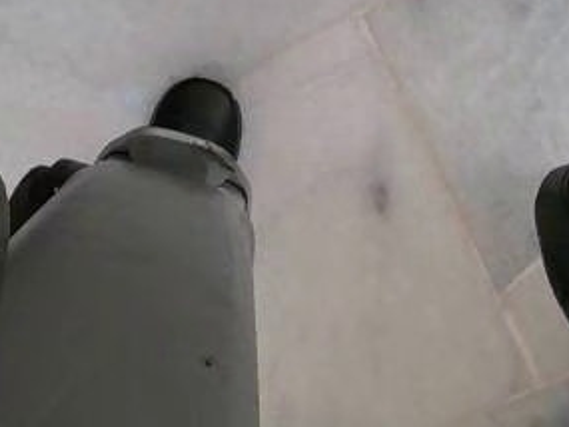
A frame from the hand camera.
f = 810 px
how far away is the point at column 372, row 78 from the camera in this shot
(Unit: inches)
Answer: Around 24.5 in
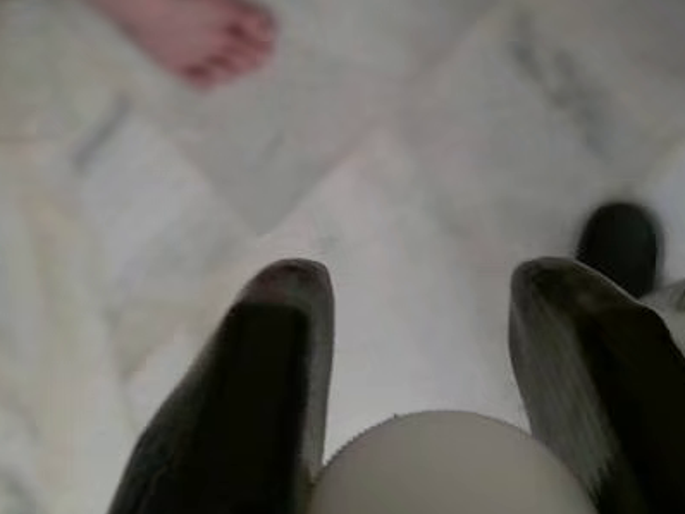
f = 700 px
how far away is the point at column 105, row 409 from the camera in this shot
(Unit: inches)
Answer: Around 30.3 in
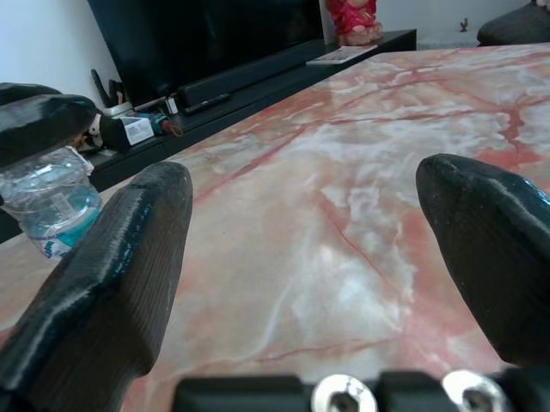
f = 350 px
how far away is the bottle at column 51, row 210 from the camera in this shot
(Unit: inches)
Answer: Around 8.7 in
